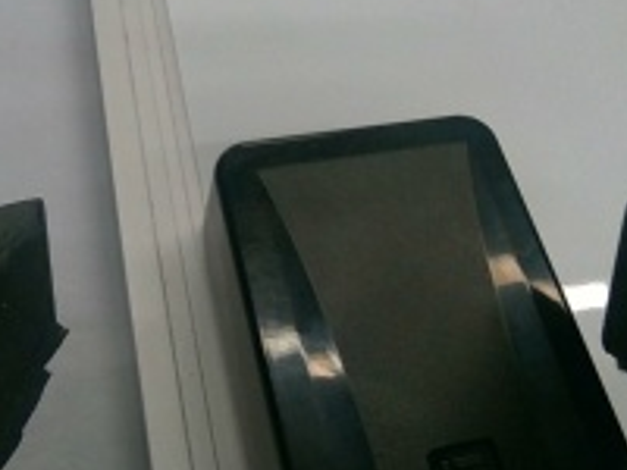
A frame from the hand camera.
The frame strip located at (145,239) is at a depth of 13.3 centimetres.
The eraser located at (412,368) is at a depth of 10.7 centimetres.
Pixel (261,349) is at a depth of 10.4 centimetres.
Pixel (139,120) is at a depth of 14.4 centimetres.
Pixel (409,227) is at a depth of 11.7 centimetres.
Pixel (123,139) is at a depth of 14.1 centimetres.
